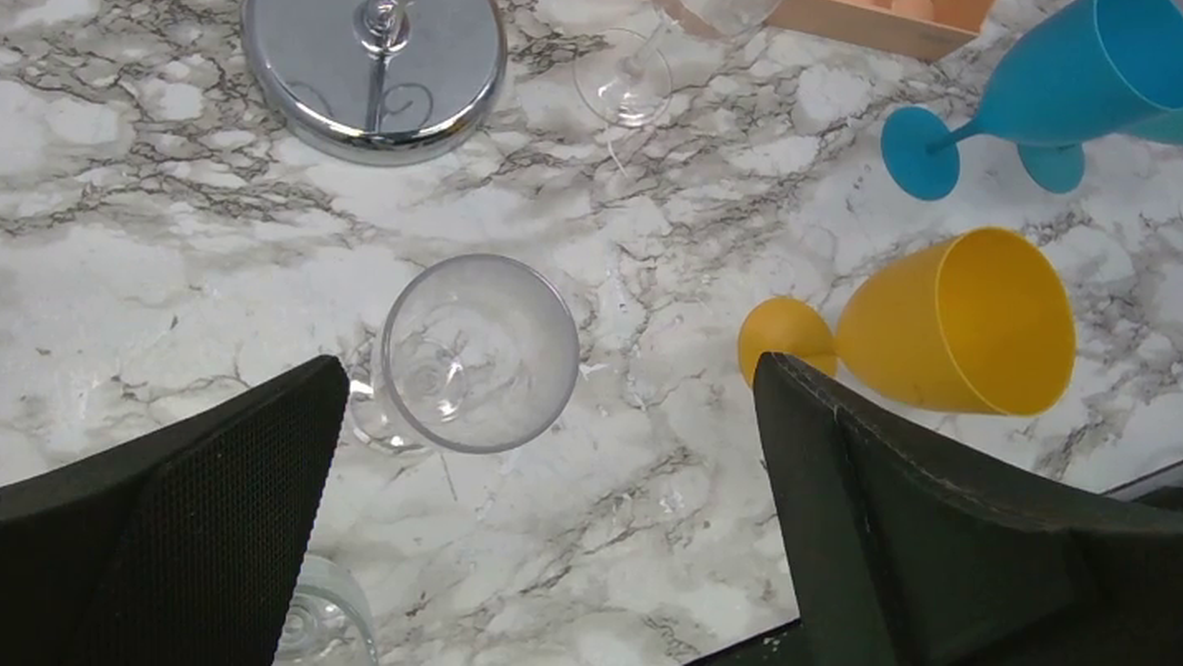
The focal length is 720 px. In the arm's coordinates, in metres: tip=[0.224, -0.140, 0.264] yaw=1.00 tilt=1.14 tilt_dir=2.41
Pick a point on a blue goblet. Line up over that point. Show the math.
Blue goblet: pixel (1099, 71)
Going straight down, the gripper lands at: (409, 420)
Gap right in the picture ≈ 0.331 m
Gap up in the picture ≈ 0.179 m
Picture right, in the arm's axes = (cos(yaw), sin(yaw)) = (cos(1.00), sin(1.00)) = (0.540, 0.841)
Picture up, in the arm's axes = (-sin(yaw), cos(yaw)) = (-0.841, 0.540)
Move = gap right · picture right + gap up · picture up = 0.331 · (0.540, 0.841) + 0.179 · (-0.841, 0.540) = (0.028, 0.375) m
New position = tip + move = (0.224, -0.140) + (0.028, 0.375) = (0.252, 0.235) m
Length of the move = √(0.028² + 0.375²) = 0.376 m
Lined up already (within 0.02 m)? 0.376 ≥ 0.02, so no
